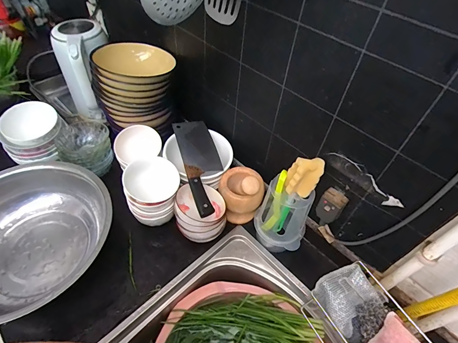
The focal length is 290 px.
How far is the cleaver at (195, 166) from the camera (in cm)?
66.5
